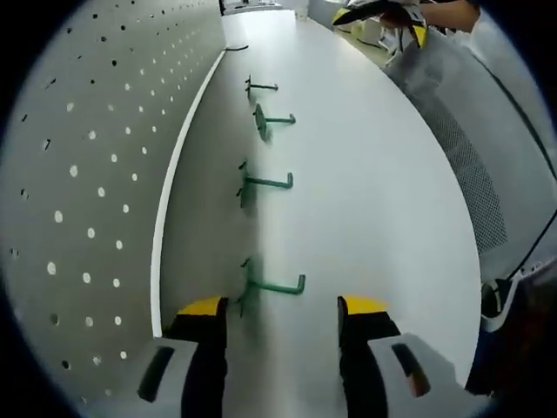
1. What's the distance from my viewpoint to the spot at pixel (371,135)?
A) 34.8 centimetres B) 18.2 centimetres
B
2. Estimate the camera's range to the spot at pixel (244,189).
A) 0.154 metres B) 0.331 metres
A
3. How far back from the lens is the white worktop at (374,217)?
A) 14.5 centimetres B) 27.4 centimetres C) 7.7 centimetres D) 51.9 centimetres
A
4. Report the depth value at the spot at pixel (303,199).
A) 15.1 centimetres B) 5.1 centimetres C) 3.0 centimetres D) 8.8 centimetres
A
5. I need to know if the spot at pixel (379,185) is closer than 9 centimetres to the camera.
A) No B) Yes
A
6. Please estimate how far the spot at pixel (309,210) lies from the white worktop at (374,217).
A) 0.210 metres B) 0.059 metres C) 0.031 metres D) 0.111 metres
B
